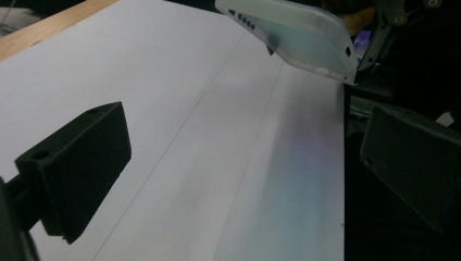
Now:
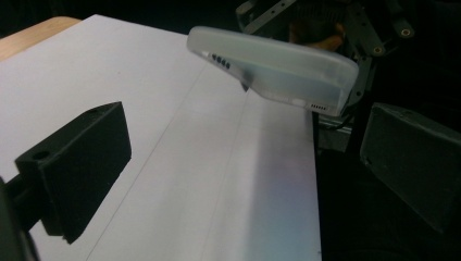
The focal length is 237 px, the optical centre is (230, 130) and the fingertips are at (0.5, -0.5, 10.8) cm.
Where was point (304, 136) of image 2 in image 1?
[335, 113]
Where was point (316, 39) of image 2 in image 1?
[351, 10]
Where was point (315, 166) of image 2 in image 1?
[344, 148]
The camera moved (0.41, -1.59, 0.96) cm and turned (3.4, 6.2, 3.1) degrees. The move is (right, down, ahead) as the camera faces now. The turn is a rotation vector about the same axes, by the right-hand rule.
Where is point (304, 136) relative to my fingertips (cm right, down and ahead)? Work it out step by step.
In image 1: (335, 113)
Lens distortion: small, but the point shifts too little to triangulate reliably
Depth by eye ≈ 34.4 cm
Right of the camera = (x − centre x) × depth / focal length = (304 − 230) × 34.4 / 237 = 10.7 cm
Down from the camera = (y − centre y) × depth / focal length = (136 − 130) × 34.4 / 237 = 0.9 cm
From the fingertips = (right, down, depth) − fingertips = (10.7, 0.9, 34.4) − (0.5, -0.5, 10.8) = (10.2, 1.4, 23.6) cm
Would the fingertips close on that exact spot? no
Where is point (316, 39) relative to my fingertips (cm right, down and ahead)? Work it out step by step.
In image 1: (351, 10)
Lens distortion: small, but the point shifts too little to triangulate reliably
Depth by eye ≈ 25.2 cm
Right of the camera ≈ 9.3 cm
Down from the camera ≈ -9.8 cm
From the fingertips = (right, down, depth) − fingertips = (9.3, -9.8, 25.2) − (0.5, -0.5, 10.8) = (8.8, -9.3, 14.4) cm
Would the fingertips close on that exact spot? no
